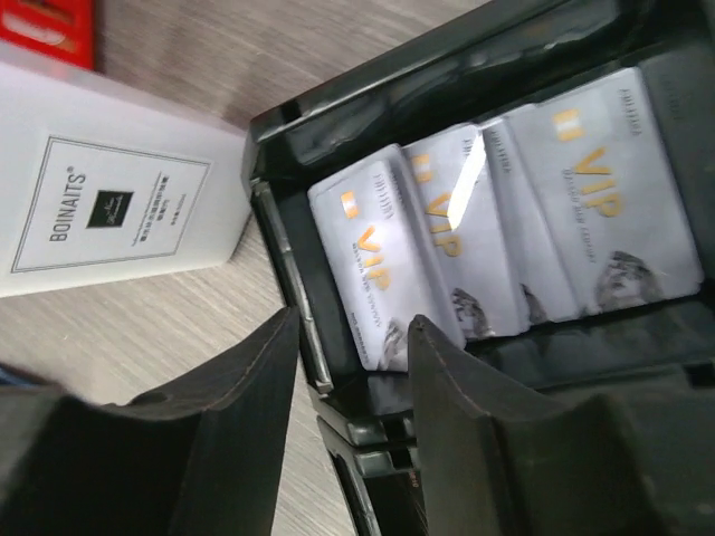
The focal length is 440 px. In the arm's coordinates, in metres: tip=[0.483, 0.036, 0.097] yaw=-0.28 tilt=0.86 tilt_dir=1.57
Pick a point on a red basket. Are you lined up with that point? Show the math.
Red basket: at (56, 28)
Going straight down, the gripper lands at: (384, 302)
Gap right in the picture ≈ -0.193 m
Gap up in the picture ≈ 0.146 m
Picture right, in the arm's axes = (cos(yaw), sin(yaw)) = (cos(-0.28), sin(-0.28)) = (0.961, -0.276)
Picture up, in the arm's axes = (-sin(yaw), cos(yaw)) = (0.276, 0.961)
Move = gap right × picture right + gap up × picture up = -0.193 × (0.961, -0.276) + 0.146 × (0.276, 0.961) = (-0.145, 0.194) m
New position = tip + move = (0.483, 0.036) + (-0.145, 0.194) = (0.338, 0.230) m
Distance to move = √((-0.145)² + 0.194²) = 0.242 m
Lined up (within 0.02 m)? 0.242 ≥ 0.02, so no
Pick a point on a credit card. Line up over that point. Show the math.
Credit card: at (383, 265)
Going straight down, the gripper lands at: (384, 302)
Gap right in the picture ≈ -0.001 m
Gap up in the picture ≈ 0.016 m
Picture right, in the arm's axes = (cos(yaw), sin(yaw)) = (cos(-0.28), sin(-0.28)) = (0.961, -0.276)
Picture up, in the arm's axes = (-sin(yaw), cos(yaw)) = (0.276, 0.961)
Move = gap right × picture right + gap up × picture up = -0.001 × (0.961, -0.276) + 0.016 × (0.276, 0.961) = (0.003, 0.016) m
New position = tip + move = (0.483, 0.036) + (0.003, 0.016) = (0.486, 0.052) m
Distance to move = √(0.003² + 0.016²) = 0.016 m
Lined up before moving (within 0.02 m)? 0.016 < 0.02, so yes
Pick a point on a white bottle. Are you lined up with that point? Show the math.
White bottle: at (123, 187)
Going straight down, the gripper lands at: (384, 302)
Gap right in the picture ≈ -0.081 m
Gap up in the picture ≈ 0.046 m
Picture right, in the arm's axes = (cos(yaw), sin(yaw)) = (cos(-0.28), sin(-0.28)) = (0.961, -0.276)
Picture up, in the arm's axes = (-sin(yaw), cos(yaw)) = (0.276, 0.961)
Move = gap right × picture right + gap up × picture up = -0.081 × (0.961, -0.276) + 0.046 × (0.276, 0.961) = (-0.065, 0.067) m
New position = tip + move = (0.483, 0.036) + (-0.065, 0.067) = (0.418, 0.103) m
Distance to move = √((-0.065)² + 0.067²) = 0.093 m
Lined up (within 0.02 m)? 0.093 ≥ 0.02, so no
